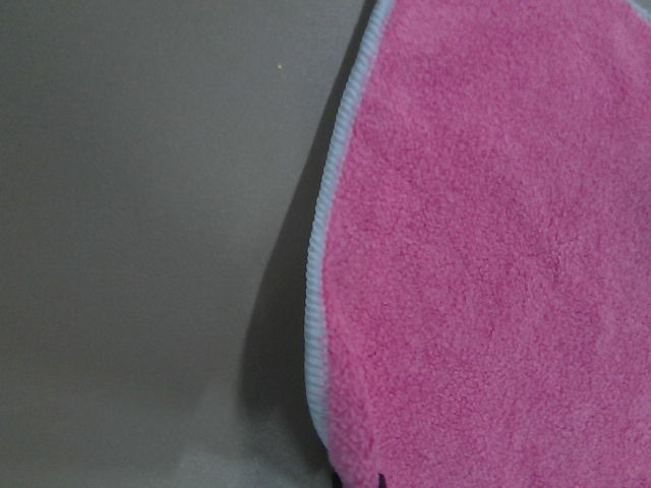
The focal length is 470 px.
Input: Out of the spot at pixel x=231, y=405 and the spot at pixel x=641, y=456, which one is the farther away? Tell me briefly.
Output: Probably the spot at pixel x=641, y=456.
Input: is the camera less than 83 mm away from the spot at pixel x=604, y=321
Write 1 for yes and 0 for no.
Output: 0
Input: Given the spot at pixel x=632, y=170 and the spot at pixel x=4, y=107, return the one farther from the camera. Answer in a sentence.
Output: My answer is the spot at pixel x=632, y=170.
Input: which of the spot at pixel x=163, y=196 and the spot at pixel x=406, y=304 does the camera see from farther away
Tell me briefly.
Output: Probably the spot at pixel x=406, y=304.
